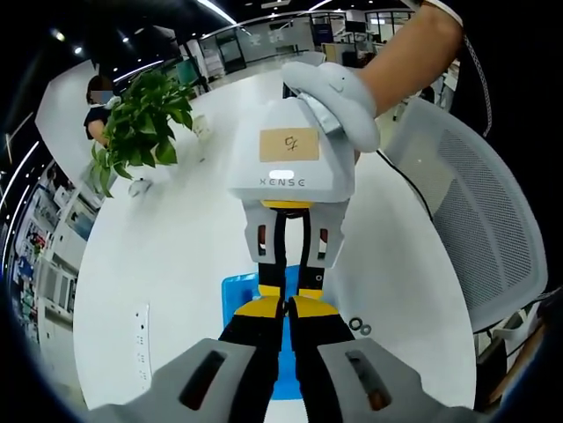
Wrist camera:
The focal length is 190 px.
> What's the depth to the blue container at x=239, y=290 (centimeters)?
Roughly 24.9 cm
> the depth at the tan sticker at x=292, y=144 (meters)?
Roughly 0.076 m
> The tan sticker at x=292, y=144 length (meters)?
Roughly 0.026 m
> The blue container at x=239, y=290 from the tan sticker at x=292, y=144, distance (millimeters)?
Roughly 235 mm
